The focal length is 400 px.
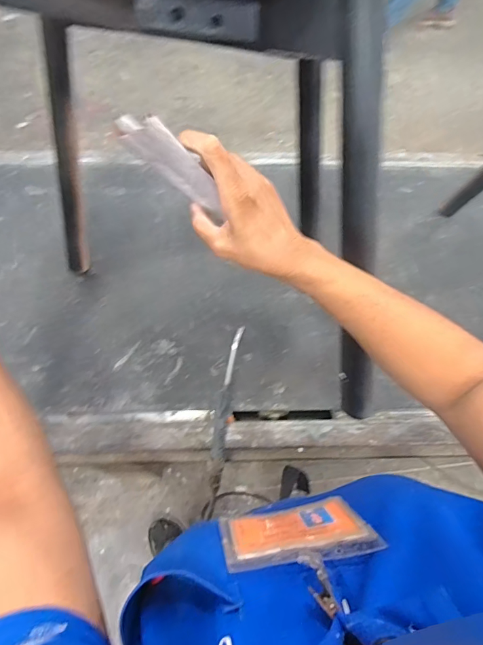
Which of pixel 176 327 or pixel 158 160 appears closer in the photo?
pixel 158 160

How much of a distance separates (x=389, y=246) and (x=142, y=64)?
1832 mm

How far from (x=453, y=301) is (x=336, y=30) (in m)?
0.642

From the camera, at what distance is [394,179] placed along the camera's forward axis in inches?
36.80

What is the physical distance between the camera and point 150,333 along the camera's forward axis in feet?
2.520

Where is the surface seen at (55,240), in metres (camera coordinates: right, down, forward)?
(-0.420, -0.183, 0.886)

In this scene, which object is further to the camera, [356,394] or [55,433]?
[55,433]

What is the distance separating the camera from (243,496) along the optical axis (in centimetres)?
130.1

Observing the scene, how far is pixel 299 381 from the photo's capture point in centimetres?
74.0

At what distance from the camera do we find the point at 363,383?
1.627 ft

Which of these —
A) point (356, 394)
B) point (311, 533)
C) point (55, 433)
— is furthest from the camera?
point (55, 433)

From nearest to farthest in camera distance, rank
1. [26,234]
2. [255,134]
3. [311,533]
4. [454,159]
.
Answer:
[311,533] < [26,234] < [454,159] < [255,134]

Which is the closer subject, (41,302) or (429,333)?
(429,333)

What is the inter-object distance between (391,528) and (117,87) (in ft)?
7.732

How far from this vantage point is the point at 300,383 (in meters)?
0.738

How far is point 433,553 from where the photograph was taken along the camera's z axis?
0.235m

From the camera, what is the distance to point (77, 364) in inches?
28.61

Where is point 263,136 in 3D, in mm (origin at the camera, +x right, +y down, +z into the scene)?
(122, -1044, 2245)

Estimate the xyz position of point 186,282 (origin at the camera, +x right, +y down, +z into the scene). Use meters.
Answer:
(-0.114, -0.082, 0.819)

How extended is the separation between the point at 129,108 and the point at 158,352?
1.849 metres

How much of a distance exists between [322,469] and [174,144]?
1288mm

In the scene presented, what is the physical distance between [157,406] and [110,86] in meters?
1.980

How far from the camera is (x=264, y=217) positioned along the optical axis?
31.9 centimetres
